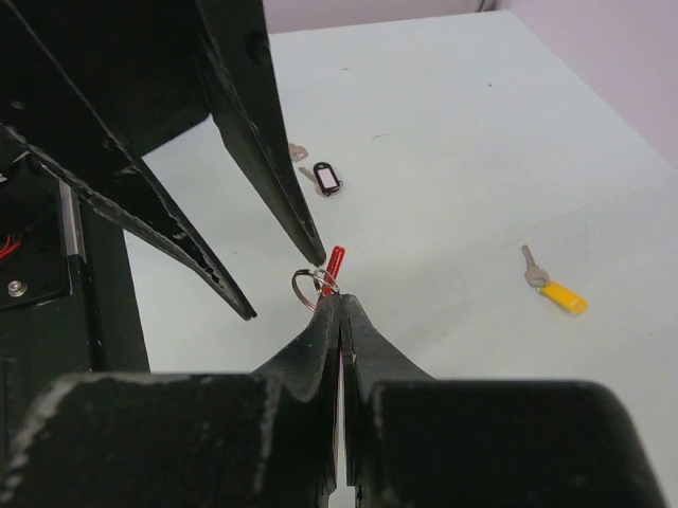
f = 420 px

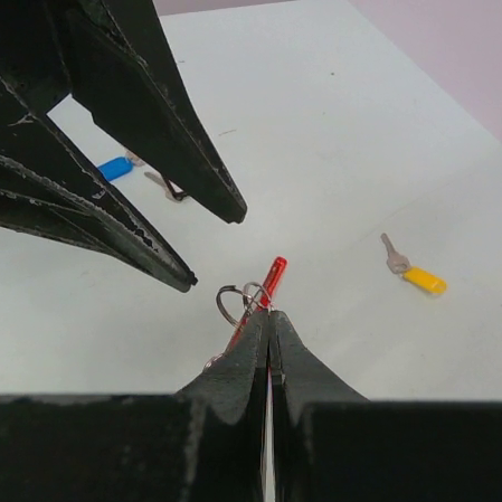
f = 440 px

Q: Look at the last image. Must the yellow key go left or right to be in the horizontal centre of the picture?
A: left
